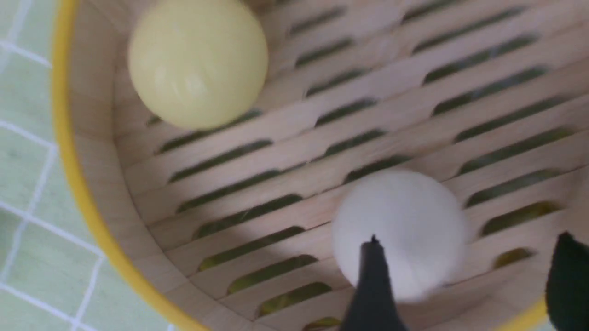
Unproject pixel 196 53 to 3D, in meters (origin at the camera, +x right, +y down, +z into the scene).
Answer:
(-0.043, -0.048, 0.168)

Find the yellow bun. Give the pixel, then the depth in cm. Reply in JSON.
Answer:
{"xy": [197, 62], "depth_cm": 16.8}

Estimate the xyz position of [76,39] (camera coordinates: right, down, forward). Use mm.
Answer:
(-96, -57, 177)

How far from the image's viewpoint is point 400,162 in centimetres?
19.7

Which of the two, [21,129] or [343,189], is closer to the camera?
[343,189]

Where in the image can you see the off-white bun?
[404,216]

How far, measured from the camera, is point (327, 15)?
0.203m

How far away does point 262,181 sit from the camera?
0.664 feet

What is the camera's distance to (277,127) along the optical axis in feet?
0.663

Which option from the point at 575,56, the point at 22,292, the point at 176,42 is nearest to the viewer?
the point at 176,42

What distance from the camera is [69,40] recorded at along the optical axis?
0.174 meters

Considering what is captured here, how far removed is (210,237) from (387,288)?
5.07 inches

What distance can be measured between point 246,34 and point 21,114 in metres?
0.159

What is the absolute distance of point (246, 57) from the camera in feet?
0.551

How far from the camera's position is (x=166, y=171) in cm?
20.4

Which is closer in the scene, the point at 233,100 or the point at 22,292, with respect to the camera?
the point at 233,100

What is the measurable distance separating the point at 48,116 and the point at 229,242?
135mm

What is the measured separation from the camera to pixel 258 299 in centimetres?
20.0

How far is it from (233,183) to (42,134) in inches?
4.93
